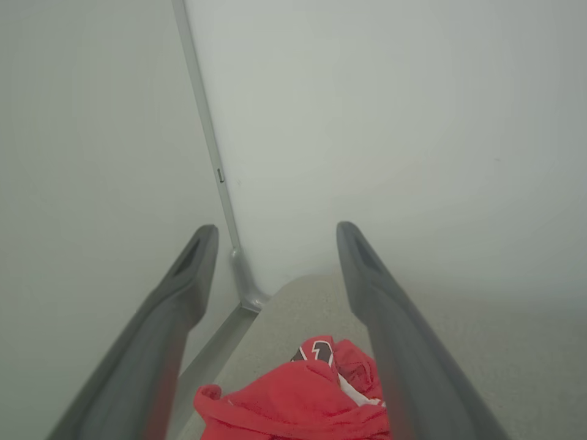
Looking at the garment @ 299,398 and the grey metal post @ 204,114, the camera sits closer to the garment.
Measured point to point, the grey metal post @ 204,114 and the garment @ 299,398 are 58.9 centimeters apart.
From the viewpoint of this photo, the spot at 251,223 is 78.2 centimeters away.
The scene depth at the spot at 55,272 is 43.1 centimeters.
distance from the spot at 500,375 to the spot at 55,272 is roughly 59.7 centimeters
Seen from the camera, the spot at 500,375 lies at a depth of 32.9 centimeters.
From the viewpoint of this photo, the spot at 332,78 is 52.6 centimeters away.
From the spot at 458,212 to the spot at 332,78 it is 33.4 centimeters.
